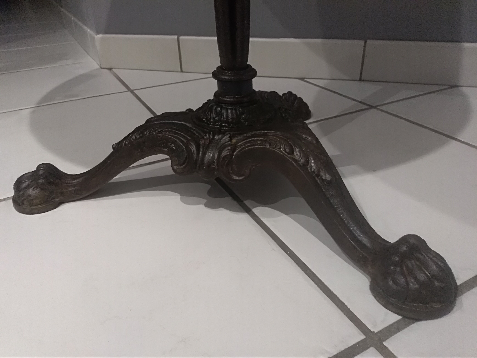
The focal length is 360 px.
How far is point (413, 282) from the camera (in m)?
0.255
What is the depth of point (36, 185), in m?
0.378
